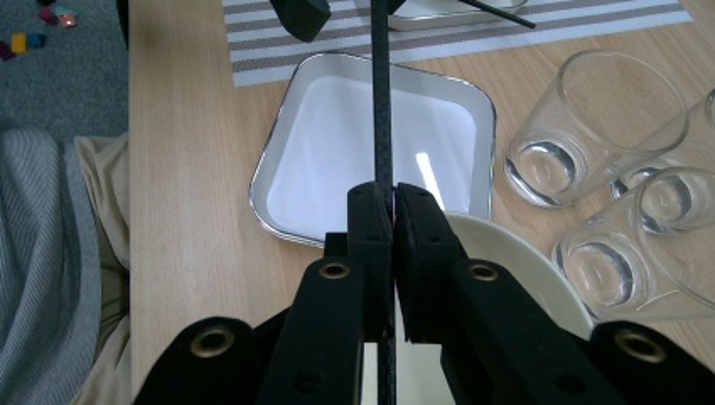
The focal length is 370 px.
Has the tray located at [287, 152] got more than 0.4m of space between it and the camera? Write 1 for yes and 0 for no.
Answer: 0
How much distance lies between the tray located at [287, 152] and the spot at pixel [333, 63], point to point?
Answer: Around 0.081m.
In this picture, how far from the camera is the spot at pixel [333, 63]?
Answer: Around 0.281m.
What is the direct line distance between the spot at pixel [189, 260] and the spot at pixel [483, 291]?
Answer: Around 0.206m.
